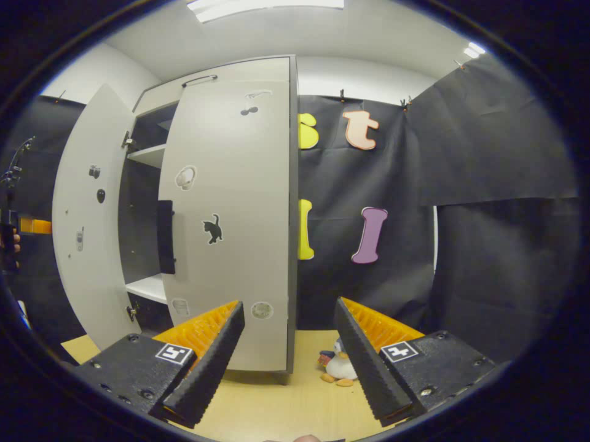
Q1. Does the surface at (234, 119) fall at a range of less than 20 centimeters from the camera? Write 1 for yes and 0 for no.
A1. 0

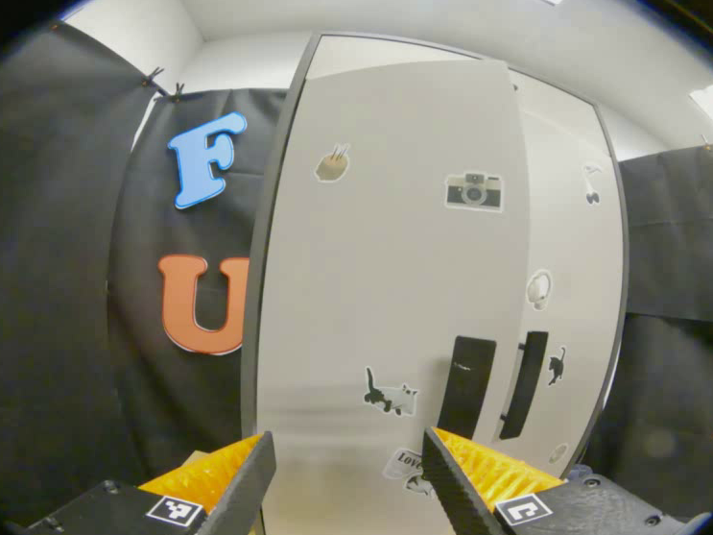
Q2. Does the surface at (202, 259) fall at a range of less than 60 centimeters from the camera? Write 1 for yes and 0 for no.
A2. 0

